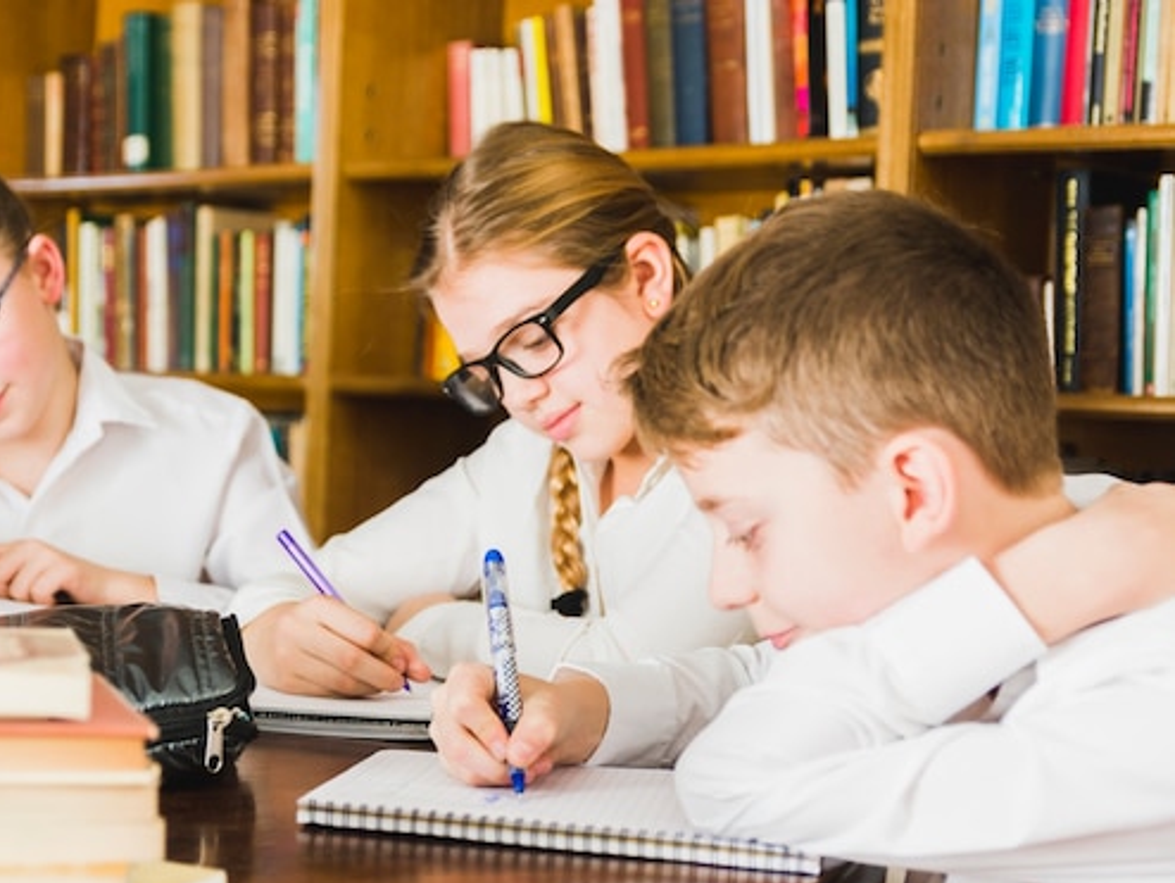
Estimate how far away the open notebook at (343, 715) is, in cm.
149.0
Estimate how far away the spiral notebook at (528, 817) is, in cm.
111.0
